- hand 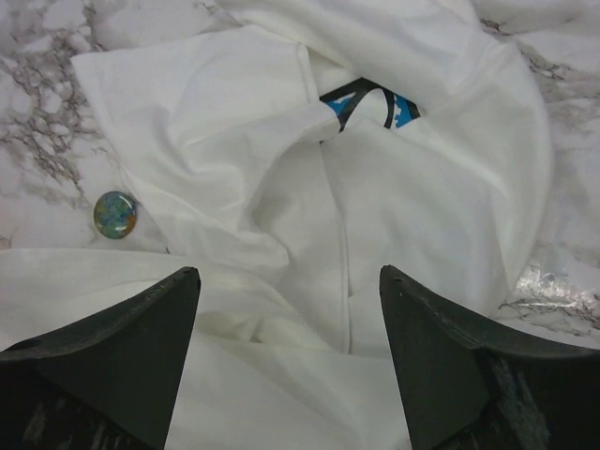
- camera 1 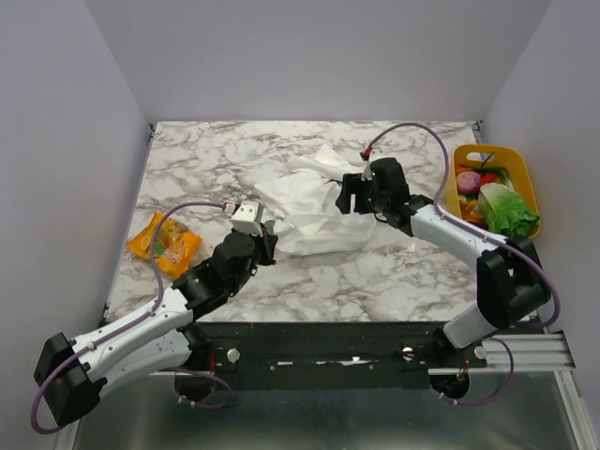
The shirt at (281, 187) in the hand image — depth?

0.247 m

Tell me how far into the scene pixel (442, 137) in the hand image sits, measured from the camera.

0.237 m

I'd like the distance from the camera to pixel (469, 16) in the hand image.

0.241 m

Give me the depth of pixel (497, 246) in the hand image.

0.229 m

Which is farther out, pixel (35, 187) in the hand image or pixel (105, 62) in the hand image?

pixel (35, 187) in the hand image

